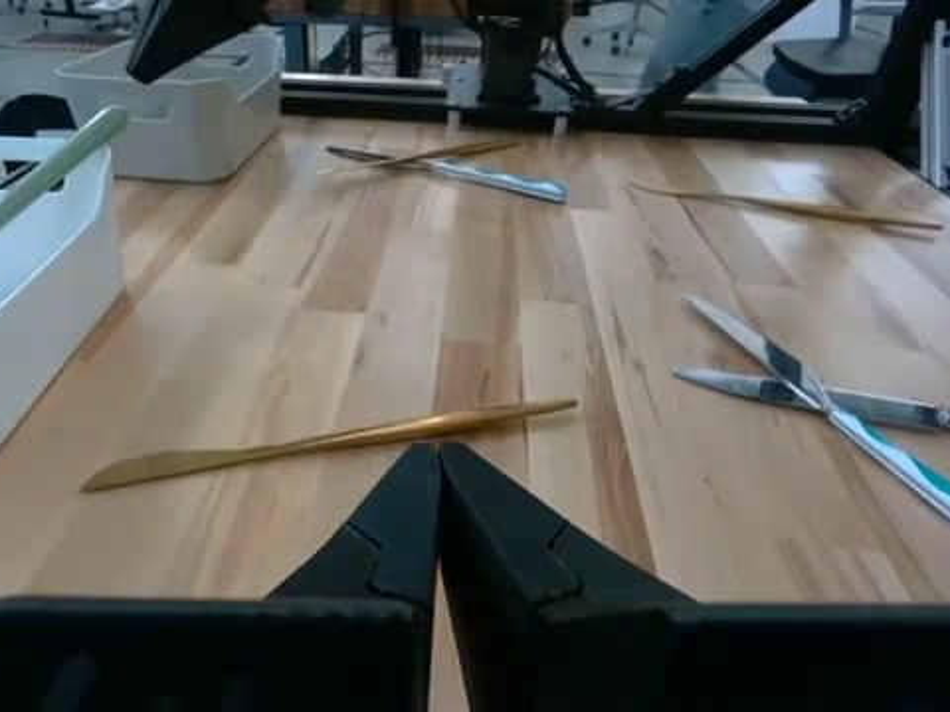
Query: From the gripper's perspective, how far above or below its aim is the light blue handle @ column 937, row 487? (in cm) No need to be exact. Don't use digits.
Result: eight centimetres down
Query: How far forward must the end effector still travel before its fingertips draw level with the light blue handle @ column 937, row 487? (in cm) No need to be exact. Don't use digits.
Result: thirteen centimetres
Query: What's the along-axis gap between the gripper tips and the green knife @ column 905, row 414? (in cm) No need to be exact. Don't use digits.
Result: eighteen centimetres
